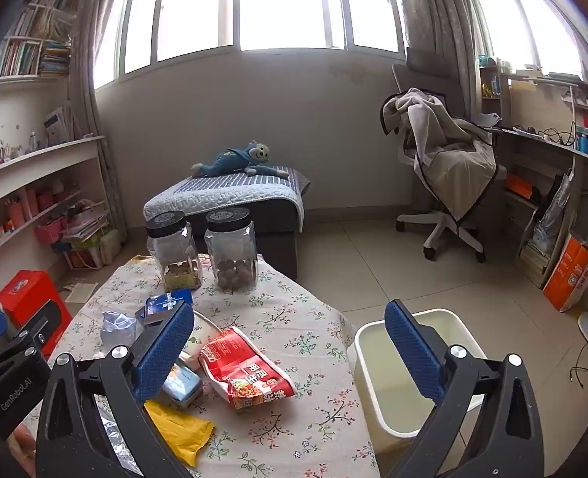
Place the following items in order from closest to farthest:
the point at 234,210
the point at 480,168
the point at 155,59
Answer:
1. the point at 234,210
2. the point at 480,168
3. the point at 155,59

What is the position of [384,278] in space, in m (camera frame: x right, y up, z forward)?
(0.371, -0.161, 0.913)

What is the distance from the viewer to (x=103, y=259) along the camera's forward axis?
1036 mm

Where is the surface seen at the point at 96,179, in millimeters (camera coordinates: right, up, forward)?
(-1198, 363, 1017)

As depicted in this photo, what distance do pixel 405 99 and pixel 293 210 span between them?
0.777 m

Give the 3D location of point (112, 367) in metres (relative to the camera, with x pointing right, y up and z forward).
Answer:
(-0.061, -0.044, 0.052)

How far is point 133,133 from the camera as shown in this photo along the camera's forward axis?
1054 mm

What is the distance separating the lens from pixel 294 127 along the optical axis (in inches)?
46.67

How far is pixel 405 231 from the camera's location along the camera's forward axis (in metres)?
1.270

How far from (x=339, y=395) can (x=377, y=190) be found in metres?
1.324

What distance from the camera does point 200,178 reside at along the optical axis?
3.204 ft

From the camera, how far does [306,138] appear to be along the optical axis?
1.219 meters

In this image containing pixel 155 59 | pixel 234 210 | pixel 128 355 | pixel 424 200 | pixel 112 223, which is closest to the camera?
pixel 128 355

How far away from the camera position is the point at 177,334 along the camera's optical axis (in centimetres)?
9.0

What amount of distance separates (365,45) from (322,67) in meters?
0.340

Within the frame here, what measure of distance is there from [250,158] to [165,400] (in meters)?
0.956

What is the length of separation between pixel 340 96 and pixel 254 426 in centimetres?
140.5

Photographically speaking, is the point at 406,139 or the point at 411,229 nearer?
the point at 406,139

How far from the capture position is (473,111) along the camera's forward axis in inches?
37.67

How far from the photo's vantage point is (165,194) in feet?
2.588

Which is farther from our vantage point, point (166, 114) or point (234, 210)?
point (166, 114)

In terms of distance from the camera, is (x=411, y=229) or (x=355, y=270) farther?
(x=411, y=229)

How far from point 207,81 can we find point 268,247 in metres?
0.987
